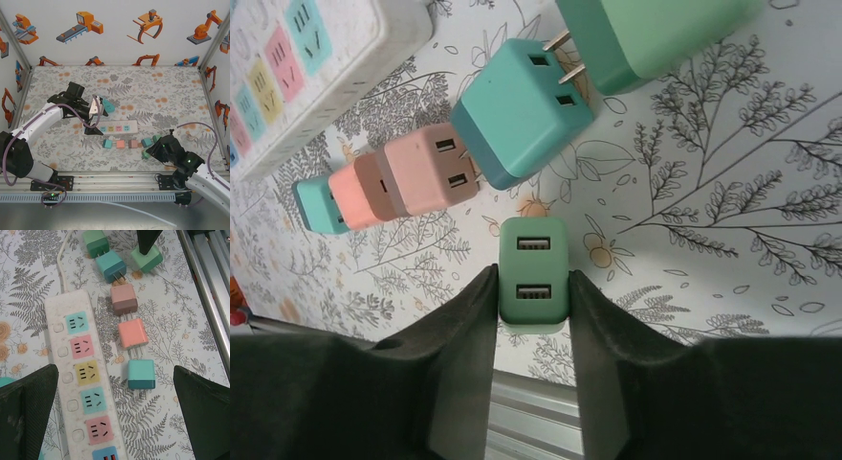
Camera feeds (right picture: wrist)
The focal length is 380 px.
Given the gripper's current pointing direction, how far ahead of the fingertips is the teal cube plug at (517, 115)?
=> ~3.8 centimeters.
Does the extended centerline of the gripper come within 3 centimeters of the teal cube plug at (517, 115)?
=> No.
